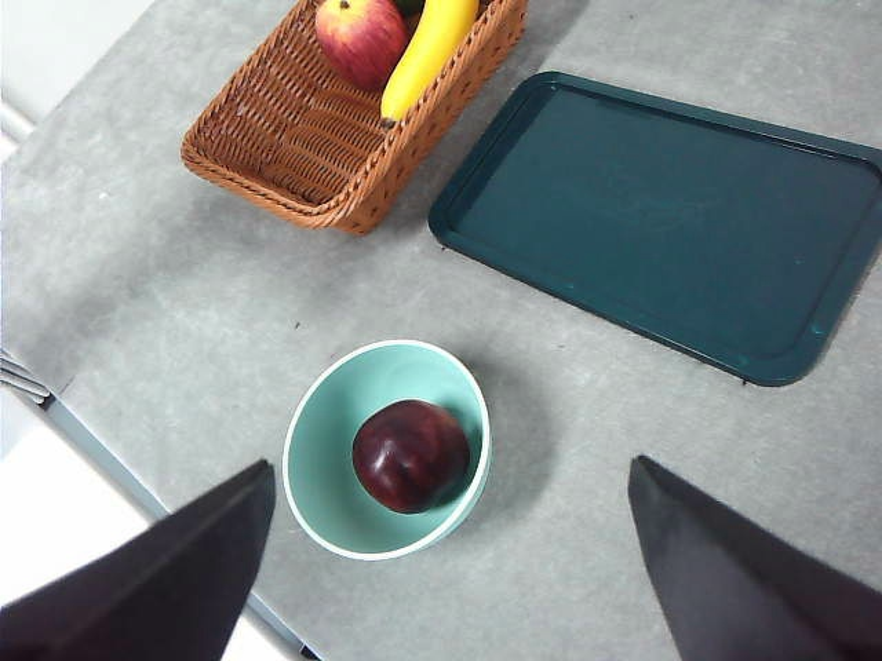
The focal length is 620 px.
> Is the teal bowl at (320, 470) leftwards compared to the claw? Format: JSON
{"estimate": true}
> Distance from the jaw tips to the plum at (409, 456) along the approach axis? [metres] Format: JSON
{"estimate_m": 0.166}
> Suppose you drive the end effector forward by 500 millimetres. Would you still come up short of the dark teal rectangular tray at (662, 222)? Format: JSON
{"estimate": false}
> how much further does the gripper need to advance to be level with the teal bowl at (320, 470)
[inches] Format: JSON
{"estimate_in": 7.8}
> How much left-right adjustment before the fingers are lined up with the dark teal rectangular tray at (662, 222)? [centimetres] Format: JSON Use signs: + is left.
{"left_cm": -13.3}
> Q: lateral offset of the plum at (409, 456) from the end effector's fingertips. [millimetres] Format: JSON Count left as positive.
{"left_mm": 22}
